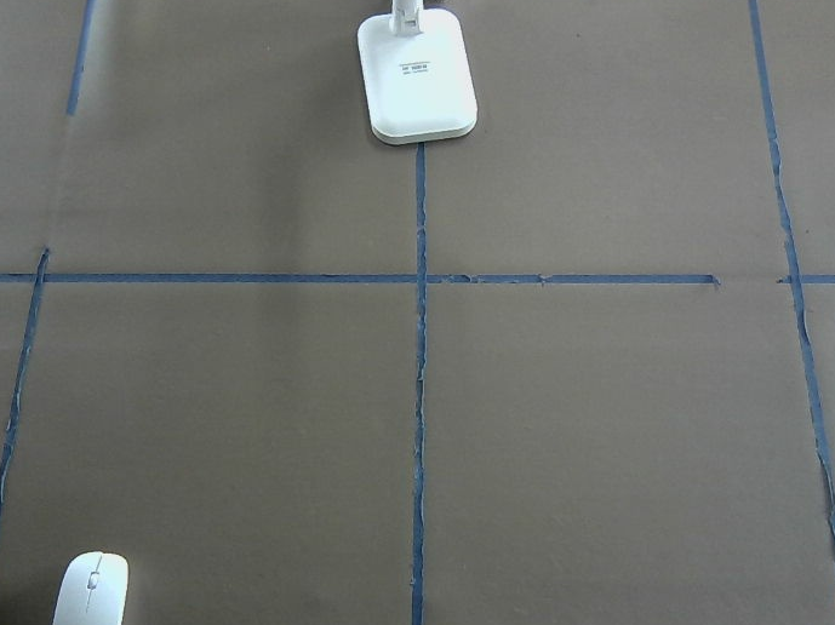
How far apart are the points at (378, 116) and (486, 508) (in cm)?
45.6
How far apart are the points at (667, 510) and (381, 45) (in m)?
0.614
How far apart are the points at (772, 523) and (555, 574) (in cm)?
22.0
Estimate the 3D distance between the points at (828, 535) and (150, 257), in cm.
74.5
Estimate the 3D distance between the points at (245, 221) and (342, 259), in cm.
12.1
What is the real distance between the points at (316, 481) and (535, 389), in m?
0.237
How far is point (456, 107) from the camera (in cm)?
95.5
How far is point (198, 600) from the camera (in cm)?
78.4
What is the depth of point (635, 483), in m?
0.823
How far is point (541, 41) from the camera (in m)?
1.018
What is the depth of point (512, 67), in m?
1.000
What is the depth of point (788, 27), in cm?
102.2
